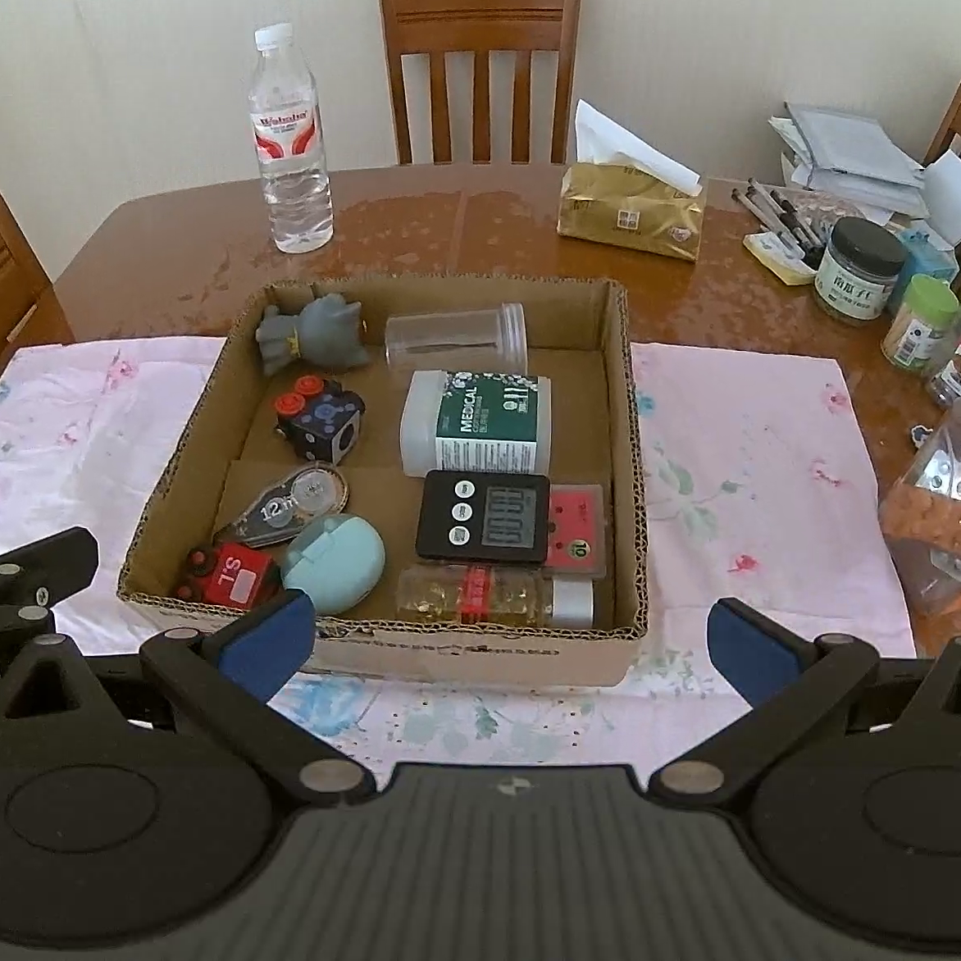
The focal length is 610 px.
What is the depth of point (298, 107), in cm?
42.3
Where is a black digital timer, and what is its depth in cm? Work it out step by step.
Location: (490, 518)
Edges: (420, 515), (548, 520)
Span in the image = √((548 − 420)² + (520 − 515)²) = 128 px
Actual span ≈ 6.7 cm
Distance = focal length × actual span ÷ span in the image = 610 × 6.7 ÷ 128 = 31.9 cm
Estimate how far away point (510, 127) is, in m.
1.12
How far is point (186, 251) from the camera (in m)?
0.55
